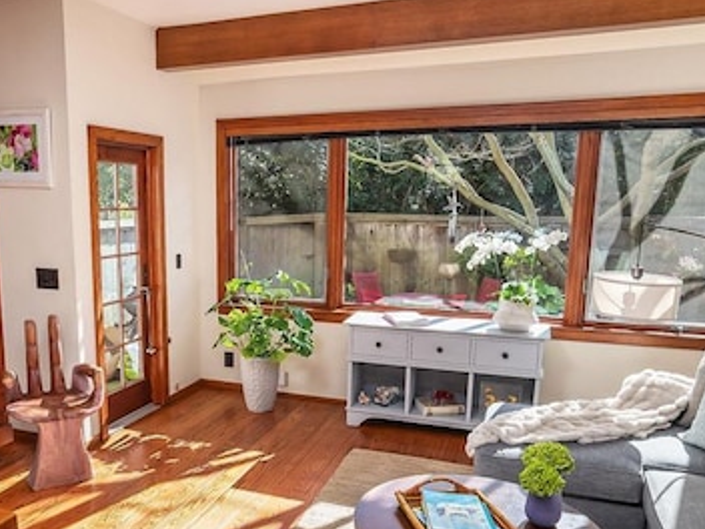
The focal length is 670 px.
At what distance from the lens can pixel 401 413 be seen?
453 centimetres

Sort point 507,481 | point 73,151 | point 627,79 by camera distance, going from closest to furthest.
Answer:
point 507,481
point 73,151
point 627,79

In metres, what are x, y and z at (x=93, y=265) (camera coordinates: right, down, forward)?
(-1.57, 0.00, 3.84)

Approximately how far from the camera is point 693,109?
14.3 ft

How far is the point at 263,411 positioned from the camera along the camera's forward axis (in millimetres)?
4774

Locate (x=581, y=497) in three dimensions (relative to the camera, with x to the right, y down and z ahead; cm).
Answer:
(97, 101, 301)

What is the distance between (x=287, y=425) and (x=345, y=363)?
2.41 ft

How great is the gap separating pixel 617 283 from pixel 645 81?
1.21 meters

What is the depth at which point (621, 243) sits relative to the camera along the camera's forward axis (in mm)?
4572

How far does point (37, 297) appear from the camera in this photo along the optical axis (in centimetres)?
378

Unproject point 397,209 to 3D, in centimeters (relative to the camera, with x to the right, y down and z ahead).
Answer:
(29, -38, 493)

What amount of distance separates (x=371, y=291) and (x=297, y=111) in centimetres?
143

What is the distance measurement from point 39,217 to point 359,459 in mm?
2385

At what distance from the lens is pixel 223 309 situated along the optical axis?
520 centimetres

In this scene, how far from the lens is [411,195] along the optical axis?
4.90 metres

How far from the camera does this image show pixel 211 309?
5139 mm

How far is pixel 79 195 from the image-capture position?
370cm

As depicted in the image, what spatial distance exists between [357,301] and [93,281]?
2.02 meters

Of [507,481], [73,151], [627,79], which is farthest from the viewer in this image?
[627,79]

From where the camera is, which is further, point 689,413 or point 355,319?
point 355,319

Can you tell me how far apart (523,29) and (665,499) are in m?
2.45

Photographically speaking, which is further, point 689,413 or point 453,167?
point 453,167
